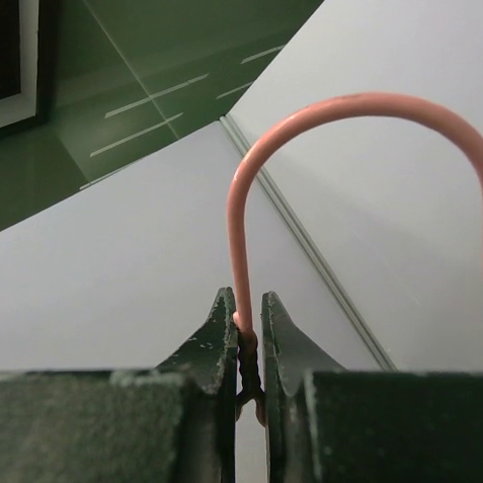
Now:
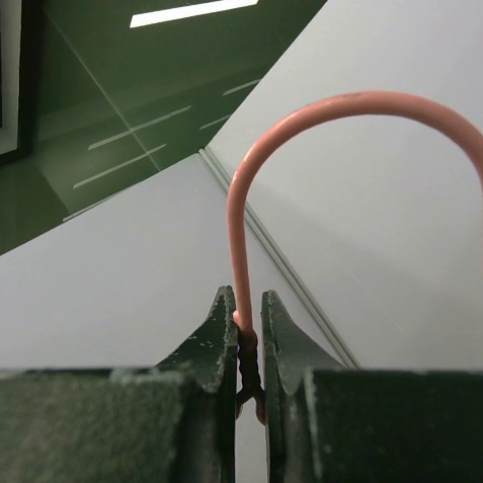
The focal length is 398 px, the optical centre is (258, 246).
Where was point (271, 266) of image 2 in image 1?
[290, 237]
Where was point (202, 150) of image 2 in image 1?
[222, 117]
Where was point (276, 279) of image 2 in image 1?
[294, 250]
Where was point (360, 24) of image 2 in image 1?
out of view
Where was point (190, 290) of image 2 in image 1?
[209, 258]
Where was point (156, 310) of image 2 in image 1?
[176, 276]
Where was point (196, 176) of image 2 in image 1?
[216, 145]
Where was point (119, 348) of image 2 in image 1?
[140, 312]
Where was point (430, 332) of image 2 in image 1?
[448, 307]
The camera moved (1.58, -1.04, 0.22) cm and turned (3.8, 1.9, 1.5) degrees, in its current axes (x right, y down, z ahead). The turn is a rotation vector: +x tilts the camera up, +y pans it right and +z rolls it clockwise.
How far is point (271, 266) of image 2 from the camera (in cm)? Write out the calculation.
In image 1: (290, 237)
Lens distortion: small
Without the rotation = (290, 237) rotated by (-3.8, -1.9, -1.5) degrees = (277, 263)
Shift in x = 277 - 271 = 6 px, too small to triangulate
Estimated depth ≈ 116.6 cm
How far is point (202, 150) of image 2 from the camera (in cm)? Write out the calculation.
In image 1: (222, 117)
Lens distortion: small
Without the rotation = (222, 117) rotated by (-3.8, -1.9, -1.5) degrees = (206, 146)
Shift in x = 206 - 202 = 4 px, too small to triangulate
Estimated depth ≈ 114.1 cm
